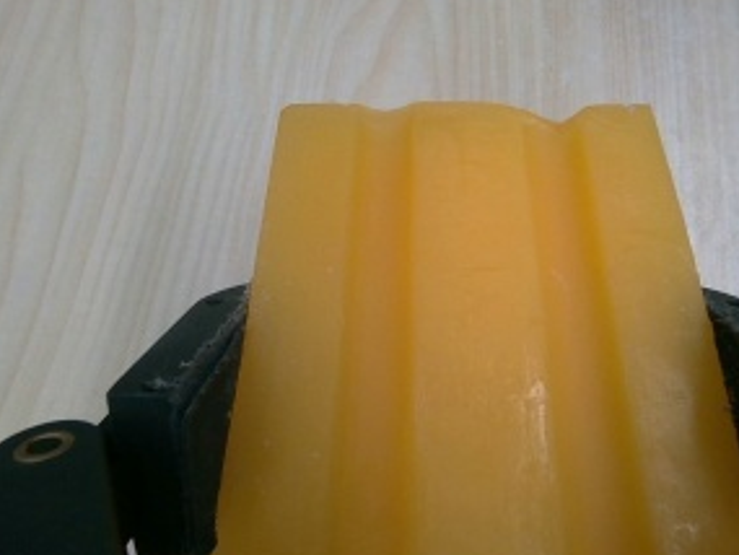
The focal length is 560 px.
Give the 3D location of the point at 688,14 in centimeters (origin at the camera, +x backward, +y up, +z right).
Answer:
(-20.6, 10.1, 12.2)

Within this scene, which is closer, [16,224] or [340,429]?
[340,429]

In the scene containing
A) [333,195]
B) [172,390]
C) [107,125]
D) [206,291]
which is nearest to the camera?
[172,390]

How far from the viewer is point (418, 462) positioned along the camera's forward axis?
0.235 feet

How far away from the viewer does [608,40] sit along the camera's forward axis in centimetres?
20.6

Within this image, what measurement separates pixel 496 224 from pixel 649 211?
0.024 metres

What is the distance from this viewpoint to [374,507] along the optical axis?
0.231 feet

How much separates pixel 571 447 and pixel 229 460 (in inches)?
1.76

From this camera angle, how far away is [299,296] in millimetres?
83

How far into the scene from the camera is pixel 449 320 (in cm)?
7.8

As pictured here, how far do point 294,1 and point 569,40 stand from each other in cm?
11.1

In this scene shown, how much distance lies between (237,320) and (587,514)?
54mm

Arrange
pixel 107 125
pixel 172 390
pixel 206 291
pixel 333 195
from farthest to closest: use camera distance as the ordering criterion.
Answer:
pixel 107 125, pixel 206 291, pixel 333 195, pixel 172 390

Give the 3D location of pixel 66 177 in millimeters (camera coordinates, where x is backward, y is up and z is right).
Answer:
(-218, 37, -112)

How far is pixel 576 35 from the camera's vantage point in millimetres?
209

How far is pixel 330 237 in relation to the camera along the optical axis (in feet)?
0.283

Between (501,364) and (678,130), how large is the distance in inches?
6.32

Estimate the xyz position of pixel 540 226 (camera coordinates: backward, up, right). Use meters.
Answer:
(-0.084, 0.008, 0.026)

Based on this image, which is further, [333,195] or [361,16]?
[361,16]

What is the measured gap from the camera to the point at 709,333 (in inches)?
2.95

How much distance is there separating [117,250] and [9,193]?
0.052m

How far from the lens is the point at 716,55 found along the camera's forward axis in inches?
7.82

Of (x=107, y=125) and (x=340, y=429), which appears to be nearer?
(x=340, y=429)
